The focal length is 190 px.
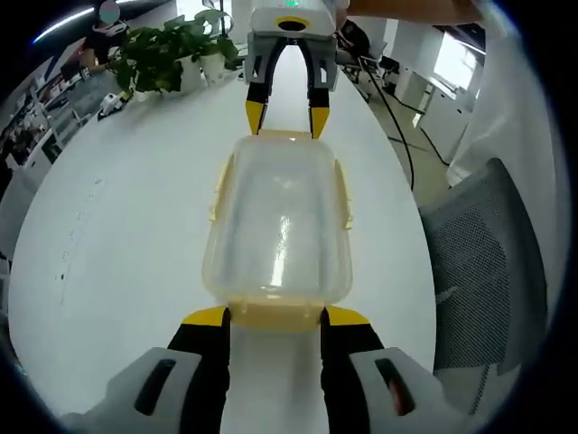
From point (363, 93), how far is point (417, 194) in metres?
1.77

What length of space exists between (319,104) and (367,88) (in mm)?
3362

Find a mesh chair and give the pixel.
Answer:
(479, 262)

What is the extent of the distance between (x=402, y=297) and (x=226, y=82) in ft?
2.25

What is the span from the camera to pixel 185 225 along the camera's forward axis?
0.714 ft

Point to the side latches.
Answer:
(344, 194)

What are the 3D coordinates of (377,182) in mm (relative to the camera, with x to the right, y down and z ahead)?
(147, -58, 275)

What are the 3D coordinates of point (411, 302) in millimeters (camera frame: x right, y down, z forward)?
(154, 102, 180)

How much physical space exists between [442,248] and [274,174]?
27.8 cm

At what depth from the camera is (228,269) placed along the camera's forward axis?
175 mm

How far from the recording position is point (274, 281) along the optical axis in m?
0.17

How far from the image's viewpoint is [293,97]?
1.364ft

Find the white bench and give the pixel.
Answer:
[108,235]

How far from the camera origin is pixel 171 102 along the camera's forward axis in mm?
412

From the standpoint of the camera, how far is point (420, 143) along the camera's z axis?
174.9 centimetres

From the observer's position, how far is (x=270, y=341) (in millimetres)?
159

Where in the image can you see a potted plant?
(167, 56)

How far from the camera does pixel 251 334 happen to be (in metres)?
0.16

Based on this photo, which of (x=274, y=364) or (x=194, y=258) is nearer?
(x=274, y=364)

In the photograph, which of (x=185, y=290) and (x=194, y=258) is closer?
(x=185, y=290)

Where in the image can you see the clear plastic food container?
(278, 226)

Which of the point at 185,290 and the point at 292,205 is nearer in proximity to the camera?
the point at 185,290
